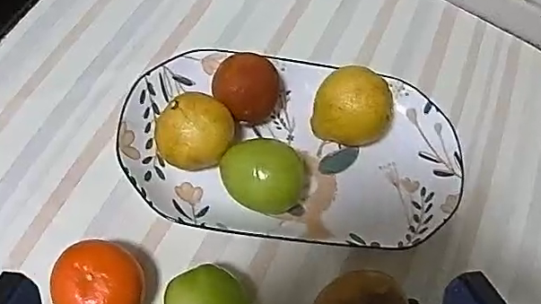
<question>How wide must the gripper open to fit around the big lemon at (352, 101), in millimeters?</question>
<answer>61</answer>
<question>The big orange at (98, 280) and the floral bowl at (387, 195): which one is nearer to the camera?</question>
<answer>big orange</answer>
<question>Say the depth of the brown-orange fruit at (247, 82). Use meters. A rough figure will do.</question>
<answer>0.41</answer>
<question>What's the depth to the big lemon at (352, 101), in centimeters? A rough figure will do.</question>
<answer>41</answer>
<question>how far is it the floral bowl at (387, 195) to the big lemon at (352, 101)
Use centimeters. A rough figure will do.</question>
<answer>8</answer>
